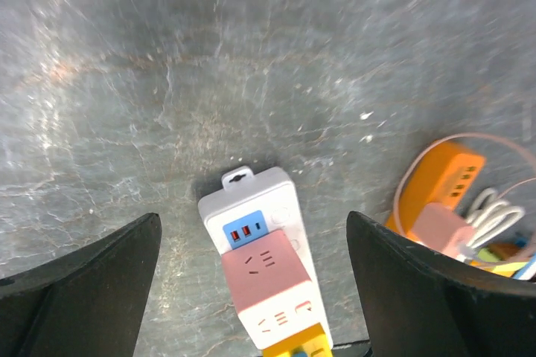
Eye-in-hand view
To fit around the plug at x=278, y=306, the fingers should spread 5.8 centimetres.
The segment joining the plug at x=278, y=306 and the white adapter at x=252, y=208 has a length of 7.6 centimetres.
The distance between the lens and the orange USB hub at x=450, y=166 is 31.3 centimetres.
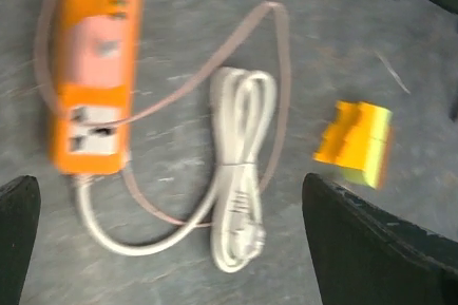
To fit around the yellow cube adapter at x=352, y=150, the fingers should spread 6.3 centimetres.
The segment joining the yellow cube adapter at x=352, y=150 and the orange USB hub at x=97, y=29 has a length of 28.4 centimetres.
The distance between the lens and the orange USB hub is 27.1 centimetres.
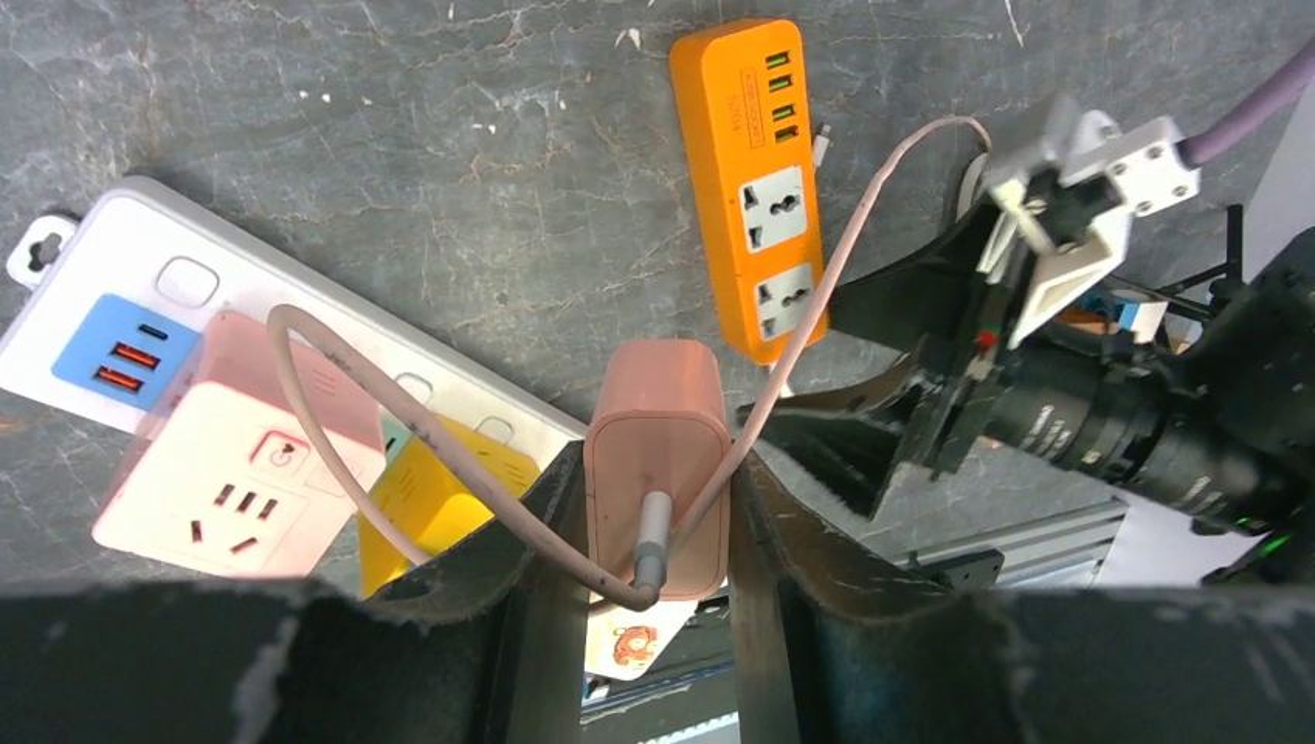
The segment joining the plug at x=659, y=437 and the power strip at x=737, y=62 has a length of 20.7 centimetres.
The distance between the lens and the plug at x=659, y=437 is 12.4 centimetres.
